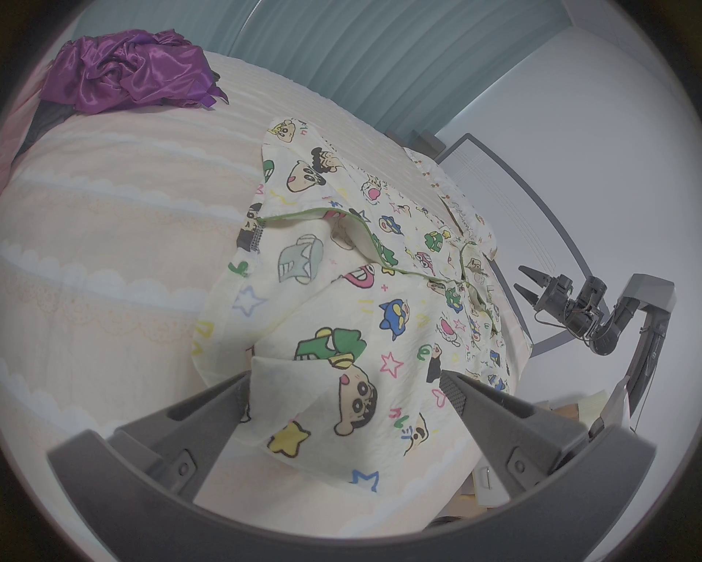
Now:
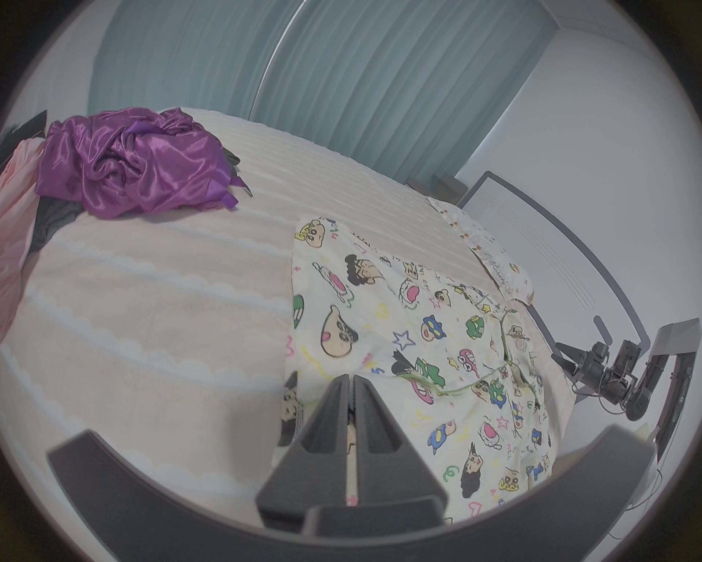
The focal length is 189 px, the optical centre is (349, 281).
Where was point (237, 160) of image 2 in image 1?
[217, 77]
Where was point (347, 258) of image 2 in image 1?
[313, 150]
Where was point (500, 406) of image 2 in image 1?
[457, 311]
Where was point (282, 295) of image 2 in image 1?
[248, 163]
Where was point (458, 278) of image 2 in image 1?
[421, 205]
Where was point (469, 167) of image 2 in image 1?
[450, 127]
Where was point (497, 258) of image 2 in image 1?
[464, 207]
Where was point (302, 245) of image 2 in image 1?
[273, 137]
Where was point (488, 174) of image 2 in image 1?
[468, 136]
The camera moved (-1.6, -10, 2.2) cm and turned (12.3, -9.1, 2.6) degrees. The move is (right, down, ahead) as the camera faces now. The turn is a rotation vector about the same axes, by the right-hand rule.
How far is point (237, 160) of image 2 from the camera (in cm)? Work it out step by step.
Match in image 1: (217, 77)
Lens distortion: too large to triangulate
Depth ~ 30.2 cm
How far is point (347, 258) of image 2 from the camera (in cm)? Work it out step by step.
Match in image 1: (313, 150)
Lens distortion: too large to triangulate
Depth ~ 26.2 cm
